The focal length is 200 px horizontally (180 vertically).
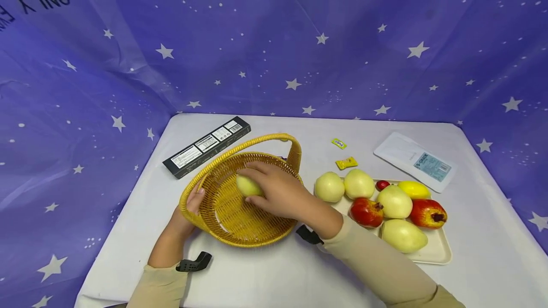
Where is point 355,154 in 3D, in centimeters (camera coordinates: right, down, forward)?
(24.6, 0.0, 61.1)

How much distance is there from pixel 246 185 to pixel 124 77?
46.1 cm

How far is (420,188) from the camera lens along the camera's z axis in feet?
1.624

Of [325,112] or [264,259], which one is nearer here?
[264,259]

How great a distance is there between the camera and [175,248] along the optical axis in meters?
0.409

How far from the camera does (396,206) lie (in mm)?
462

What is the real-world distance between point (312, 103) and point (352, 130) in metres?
0.168

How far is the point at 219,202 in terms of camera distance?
0.529 m

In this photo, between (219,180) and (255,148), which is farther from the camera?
(255,148)

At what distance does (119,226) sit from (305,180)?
1.631 ft

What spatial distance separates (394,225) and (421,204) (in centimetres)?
10.0

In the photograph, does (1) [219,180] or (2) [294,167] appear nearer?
(2) [294,167]

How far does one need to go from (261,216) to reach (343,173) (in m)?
0.267

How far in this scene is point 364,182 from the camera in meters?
0.494

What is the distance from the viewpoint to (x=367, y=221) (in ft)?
1.475

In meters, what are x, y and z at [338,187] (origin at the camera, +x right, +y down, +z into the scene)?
(0.156, 0.091, 0.497)

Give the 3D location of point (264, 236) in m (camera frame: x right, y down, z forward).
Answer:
(-0.024, 0.217, 0.476)

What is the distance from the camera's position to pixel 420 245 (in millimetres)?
419

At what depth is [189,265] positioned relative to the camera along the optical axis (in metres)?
0.409

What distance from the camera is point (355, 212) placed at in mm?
462

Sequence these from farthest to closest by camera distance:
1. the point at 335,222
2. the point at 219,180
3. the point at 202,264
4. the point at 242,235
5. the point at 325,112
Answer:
1. the point at 325,112
2. the point at 219,180
3. the point at 242,235
4. the point at 202,264
5. the point at 335,222

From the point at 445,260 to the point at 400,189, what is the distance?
188mm

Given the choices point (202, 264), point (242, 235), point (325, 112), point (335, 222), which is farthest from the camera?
point (325, 112)
